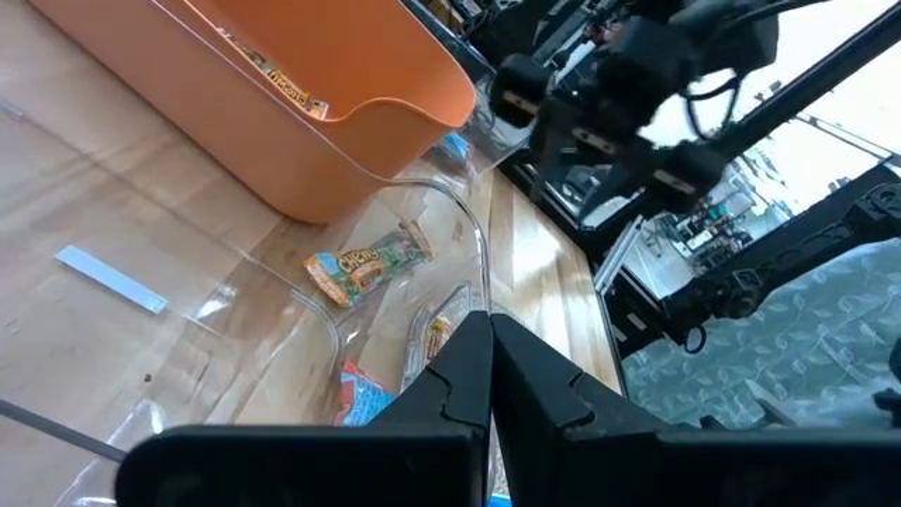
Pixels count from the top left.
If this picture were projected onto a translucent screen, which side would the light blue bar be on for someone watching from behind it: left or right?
right
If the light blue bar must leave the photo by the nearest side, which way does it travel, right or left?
left
